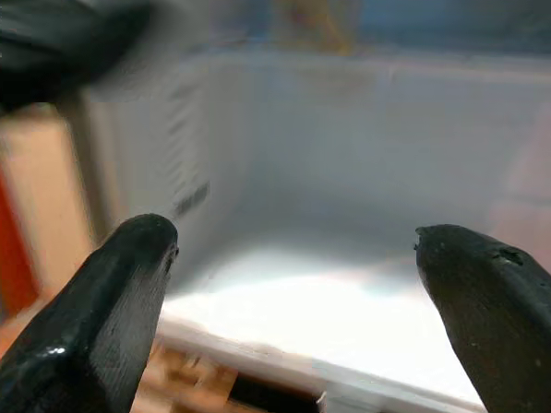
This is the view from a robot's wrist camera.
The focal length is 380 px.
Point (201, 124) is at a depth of 33.9 cm.
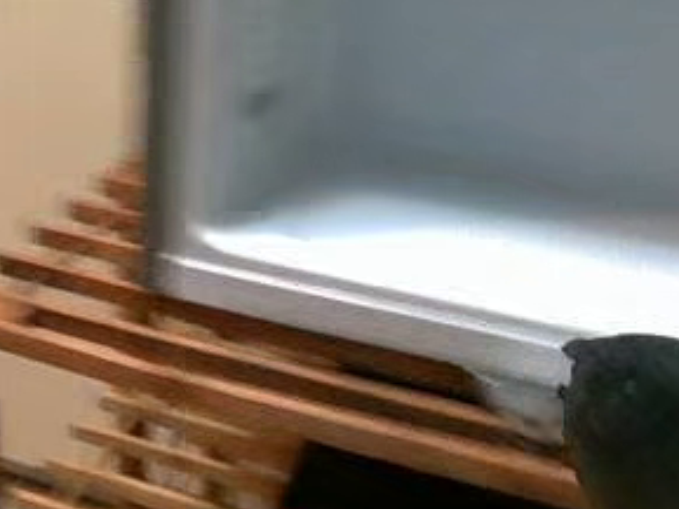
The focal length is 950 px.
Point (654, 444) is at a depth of 9.0 cm.
